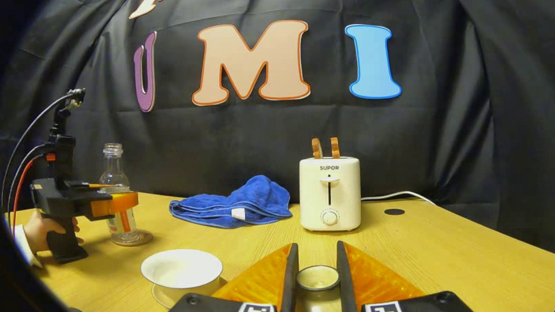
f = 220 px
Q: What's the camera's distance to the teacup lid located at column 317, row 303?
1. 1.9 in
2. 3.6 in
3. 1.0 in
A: 2
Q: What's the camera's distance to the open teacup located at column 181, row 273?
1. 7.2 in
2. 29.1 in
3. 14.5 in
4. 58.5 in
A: 1
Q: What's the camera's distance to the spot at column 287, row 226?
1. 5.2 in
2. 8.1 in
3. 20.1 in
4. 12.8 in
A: 3
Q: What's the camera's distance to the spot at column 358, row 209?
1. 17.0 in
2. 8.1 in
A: 1
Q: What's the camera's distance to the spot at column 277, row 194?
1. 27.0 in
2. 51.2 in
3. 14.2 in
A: 1
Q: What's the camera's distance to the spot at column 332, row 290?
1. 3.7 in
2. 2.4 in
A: 1
